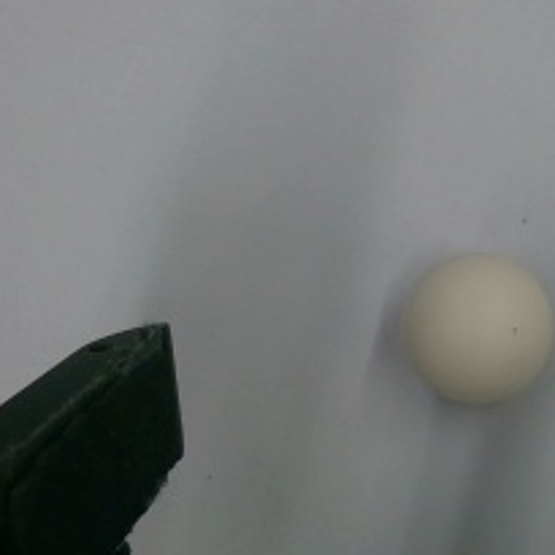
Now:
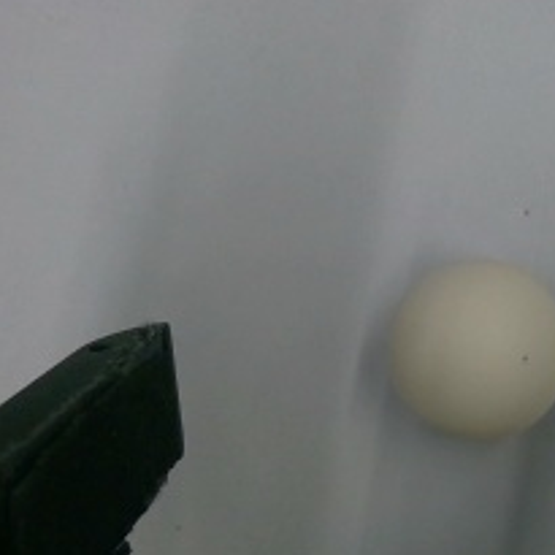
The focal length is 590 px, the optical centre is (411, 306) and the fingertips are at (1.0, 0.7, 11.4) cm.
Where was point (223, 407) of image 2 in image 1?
[234, 394]
